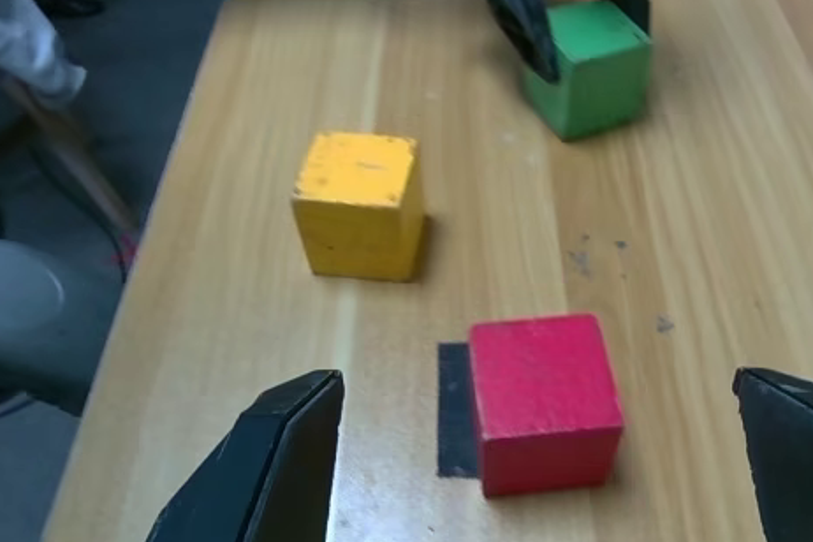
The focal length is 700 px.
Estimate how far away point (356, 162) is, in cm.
25.2
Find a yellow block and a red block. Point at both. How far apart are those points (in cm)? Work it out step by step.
Yellow block: pixel (358, 192), depth ~ 24.4 cm
Red block: pixel (544, 393), depth ~ 19.4 cm
Gap in the image plane ~ 9.1 cm
Depth gap = 24.4 - 19.4 = 5.0 cm
Straight-line distance = sqrt(gap in the image plane**2 + depth gap**2) = sqrt(9.1**2 + 5.0**2) = 10.4 cm
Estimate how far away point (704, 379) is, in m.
0.244
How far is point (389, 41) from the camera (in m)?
0.359
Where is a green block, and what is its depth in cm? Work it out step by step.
Location: (604, 50)
Edges: (587, 2), (587, 134)
Size in the image = 134 - 2 = 132 px
Real size ~ 5.6 cm
Depth = focal length * real size / size in the image = 700 * 5.6 / 132 = 29.7 cm
